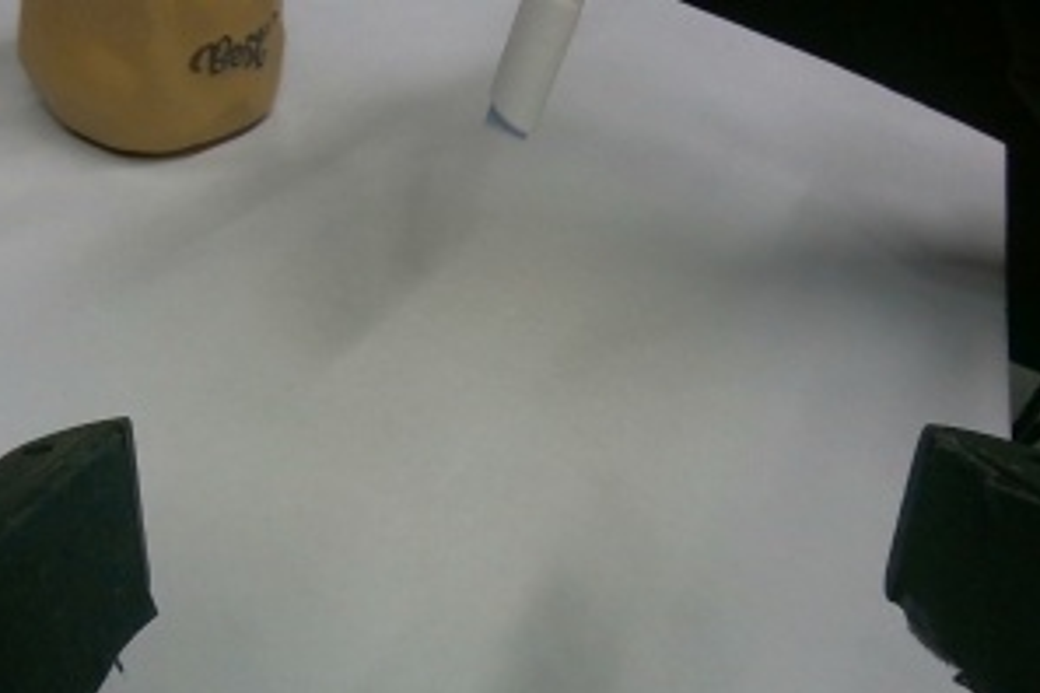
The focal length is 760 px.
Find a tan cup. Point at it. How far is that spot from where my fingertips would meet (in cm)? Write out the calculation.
Where the fingertips would meet: at (509, 471), depth ~ 11.4 cm
Tan cup: at (152, 71), depth ~ 22.6 cm
Forward = object depth - fingertip depth = 22.6 - 11.4 = 11.2 cm
Right of the fingertips ~ -9.7 cm
Down from the fingertips ~ -11.2 cm
Straight-line distance = sqrt(forward**2 + right**2 + down**2) = sqrt(11.2**2 + (-9.7)**2 + (-11.2)**2) = 18.6 cm
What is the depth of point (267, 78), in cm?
26.3
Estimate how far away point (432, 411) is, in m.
0.20
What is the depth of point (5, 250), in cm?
20.7
